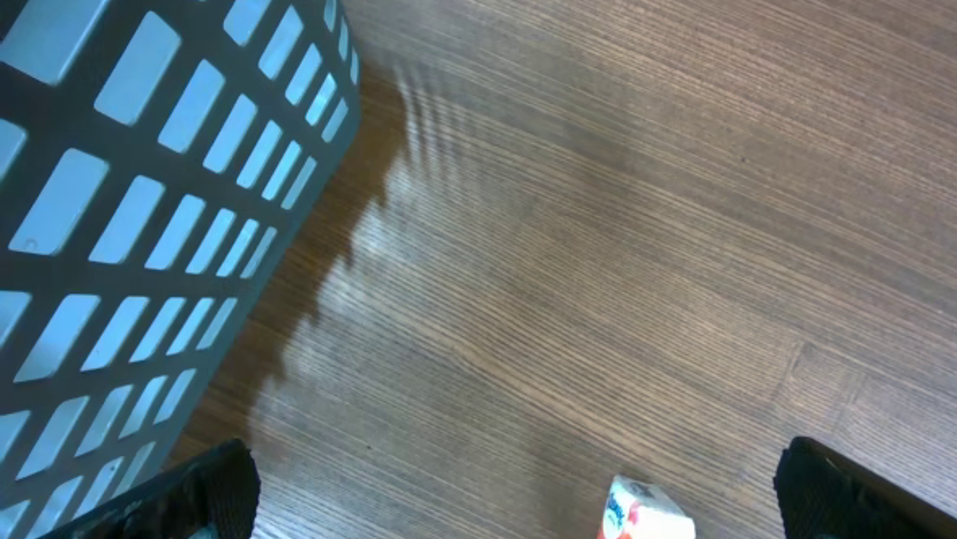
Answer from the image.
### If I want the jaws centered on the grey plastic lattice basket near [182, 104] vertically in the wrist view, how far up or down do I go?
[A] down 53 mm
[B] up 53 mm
B

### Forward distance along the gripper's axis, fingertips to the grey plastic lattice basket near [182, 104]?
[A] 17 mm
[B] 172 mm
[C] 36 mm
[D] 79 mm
D

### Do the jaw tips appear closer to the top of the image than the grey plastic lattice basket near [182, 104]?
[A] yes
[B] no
B

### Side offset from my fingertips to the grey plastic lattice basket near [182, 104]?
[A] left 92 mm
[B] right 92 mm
A

